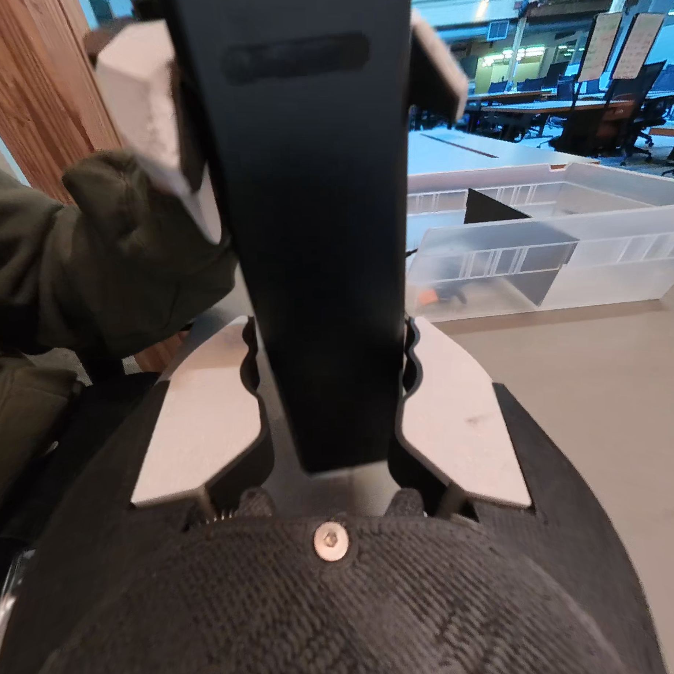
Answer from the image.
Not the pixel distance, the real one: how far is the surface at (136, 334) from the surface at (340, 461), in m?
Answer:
0.240 m
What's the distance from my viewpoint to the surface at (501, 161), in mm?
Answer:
742 mm
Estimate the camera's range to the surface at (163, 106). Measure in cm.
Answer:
6.0 cm
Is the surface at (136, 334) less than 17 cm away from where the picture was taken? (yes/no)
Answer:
no
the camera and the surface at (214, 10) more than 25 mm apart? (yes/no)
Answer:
yes
